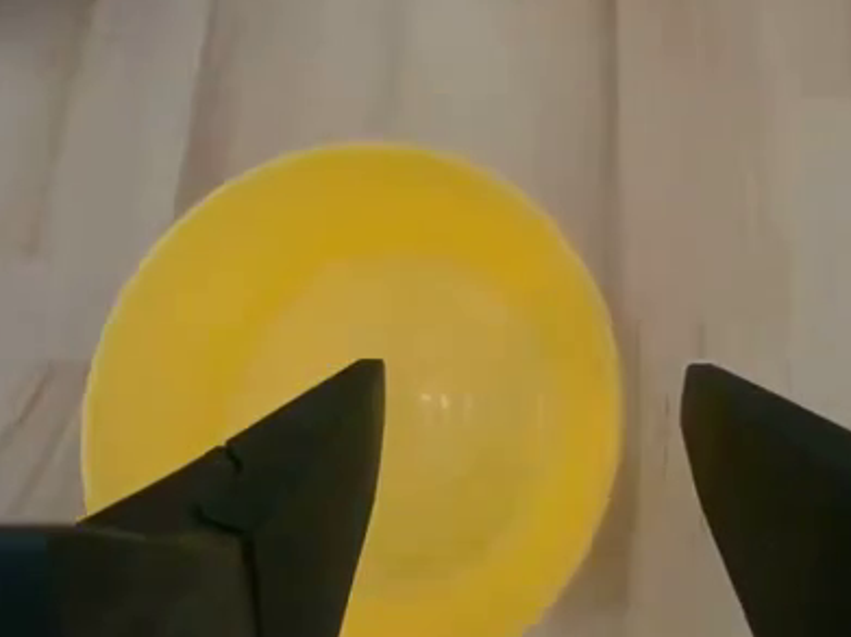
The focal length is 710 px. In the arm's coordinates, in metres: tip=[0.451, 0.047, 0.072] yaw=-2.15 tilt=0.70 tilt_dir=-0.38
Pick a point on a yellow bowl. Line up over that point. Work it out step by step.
Yellow bowl: at (364, 253)
Where the gripper would land: (569, 422)
Gap right in the image ≈ -0.056 m
Gap up in the image ≈ 0.048 m
Image right, in the arm's axes = (cos(yaw), sin(yaw)) = (cos(-2.15), sin(-2.15)) = (-0.547, -0.837)
Image up, in the arm's axes = (-sin(yaw), cos(yaw)) = (0.837, -0.547)
Move = gap right · image right + gap up · image up = -0.056 · (-0.547, -0.837) + 0.048 · (0.837, -0.547) = (0.071, 0.021) m
Target = tip + move = (0.451, 0.047) + (0.071, 0.021) = (0.522, 0.068) m
Length of the move = √(0.071² + 0.021²) = 0.074 m
Lined up before moving (within 0.02 m)? 0.074 ≥ 0.02, so no
